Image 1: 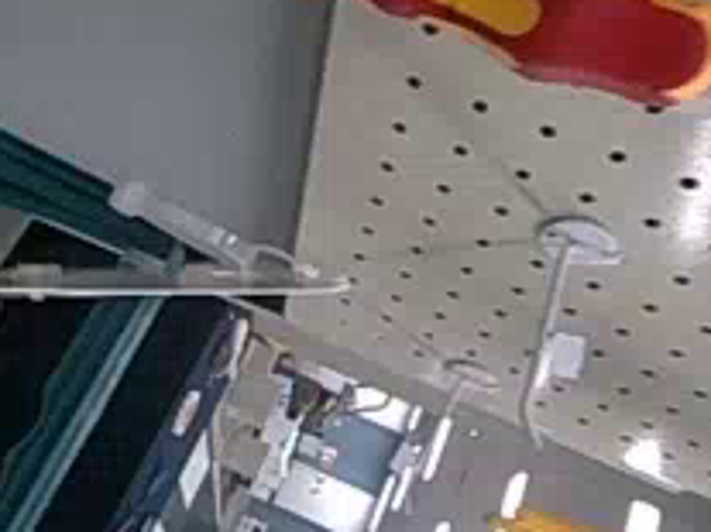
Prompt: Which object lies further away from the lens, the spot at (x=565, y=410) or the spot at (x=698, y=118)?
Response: the spot at (x=565, y=410)

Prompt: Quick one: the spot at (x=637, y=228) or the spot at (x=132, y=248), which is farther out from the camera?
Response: the spot at (x=637, y=228)

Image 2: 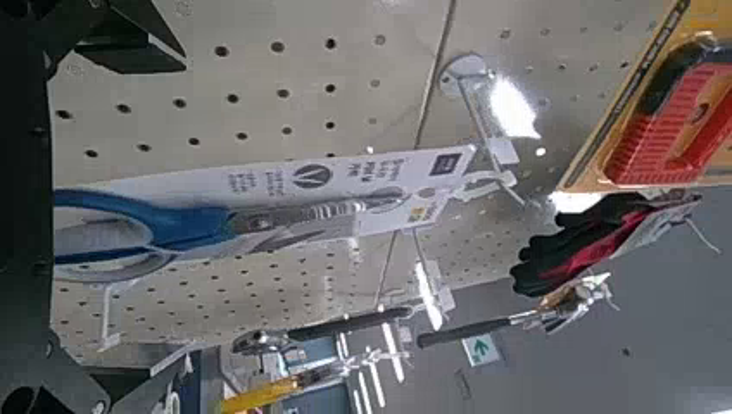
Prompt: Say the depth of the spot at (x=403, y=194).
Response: approx. 0.191 m

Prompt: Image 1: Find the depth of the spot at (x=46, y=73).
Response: approx. 0.457 m

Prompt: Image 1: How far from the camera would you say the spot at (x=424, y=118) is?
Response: approx. 0.335 m

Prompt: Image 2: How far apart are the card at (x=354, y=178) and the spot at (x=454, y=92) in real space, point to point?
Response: approx. 0.128 m

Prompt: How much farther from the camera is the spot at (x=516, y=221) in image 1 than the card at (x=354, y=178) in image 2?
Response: 0.198 m

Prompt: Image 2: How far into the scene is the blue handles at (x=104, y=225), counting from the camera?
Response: approx. 0.157 m

